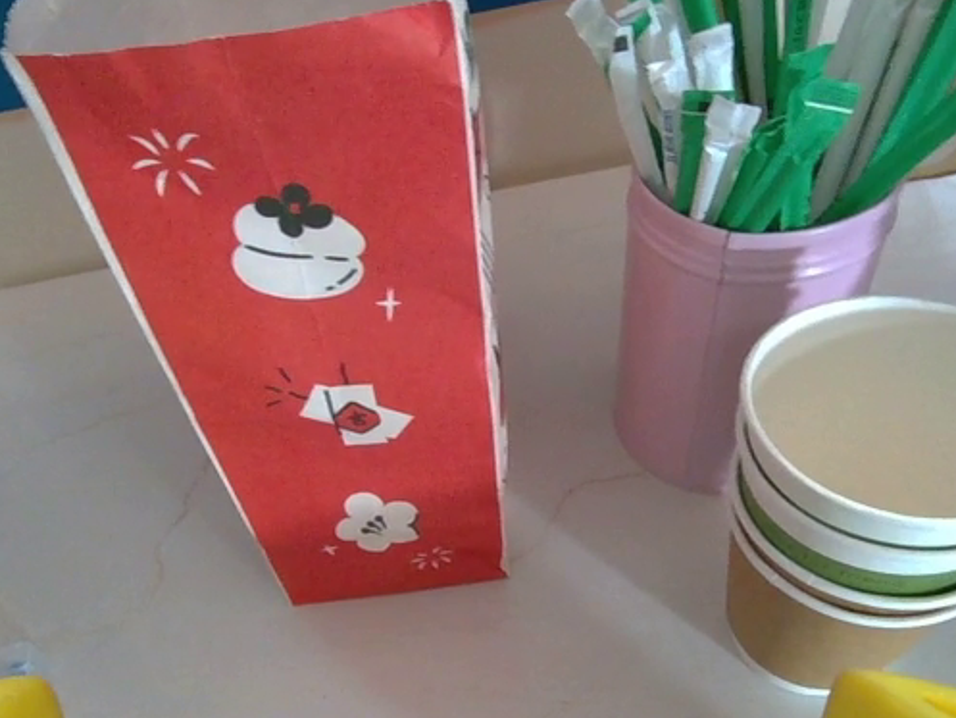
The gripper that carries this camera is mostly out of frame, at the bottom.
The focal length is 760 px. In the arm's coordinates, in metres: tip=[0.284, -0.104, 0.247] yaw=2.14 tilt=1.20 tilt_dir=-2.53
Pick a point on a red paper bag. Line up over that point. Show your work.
Red paper bag: pixel (270, 164)
Spot straight below the gripper: below the image
Gap right in the image ≈ -0.044 m
Gap up in the image ≈ 0.152 m
Image right, in the arm's axes = (cos(yaw), sin(yaw)) = (cos(2.14), sin(2.14)) = (-0.539, 0.842)
Image up, in the arm's axes = (-sin(yaw), cos(yaw)) = (-0.842, -0.539)
Move = gap right × image right + gap up × image up = -0.044 × (-0.539, 0.842) + 0.152 × (-0.842, -0.539) = (-0.104, -0.119) m
Goal = tip + move = (0.284, -0.104) + (-0.104, -0.119) = (0.180, -0.223) m
Distance to move = √((-0.104)² + (-0.119)²) = 0.158 m
Lined up to begin with (within 0.02 m)? 0.158 ≥ 0.02, so no
